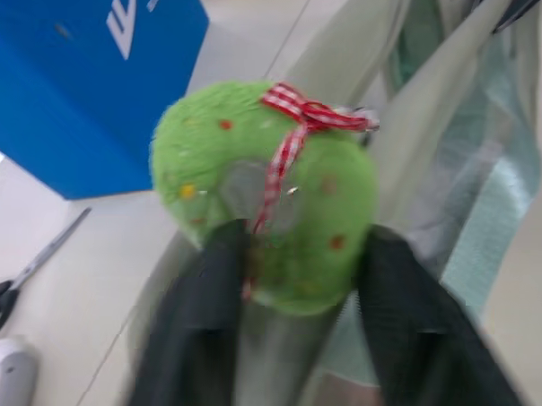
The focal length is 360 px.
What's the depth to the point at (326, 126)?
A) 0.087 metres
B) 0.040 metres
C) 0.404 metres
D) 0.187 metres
A
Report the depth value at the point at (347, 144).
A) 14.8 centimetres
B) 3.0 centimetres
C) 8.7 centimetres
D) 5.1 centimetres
C
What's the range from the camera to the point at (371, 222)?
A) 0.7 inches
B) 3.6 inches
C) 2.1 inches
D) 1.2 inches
B
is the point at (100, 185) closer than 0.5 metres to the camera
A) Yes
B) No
A
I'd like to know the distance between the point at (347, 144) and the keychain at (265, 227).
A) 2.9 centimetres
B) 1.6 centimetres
A
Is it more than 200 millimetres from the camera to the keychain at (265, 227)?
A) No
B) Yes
A
